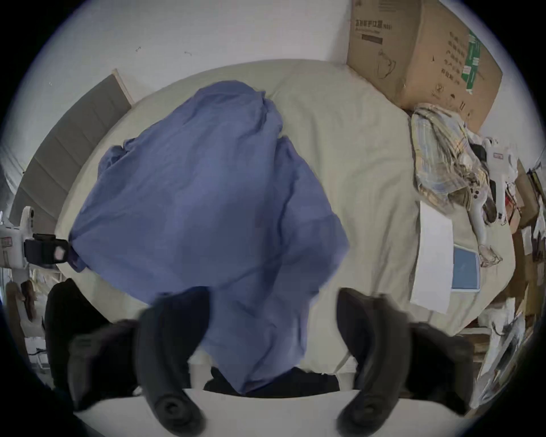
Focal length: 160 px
| depth offset pixel [259, 107] relative to pixel [163, 271] | 10.2 centimetres |
| pixel [312, 131]-pixel [319, 237] closer to camera | pixel [319, 237] |
| distance from camera to pixel [307, 307] | 14.7 centimetres |
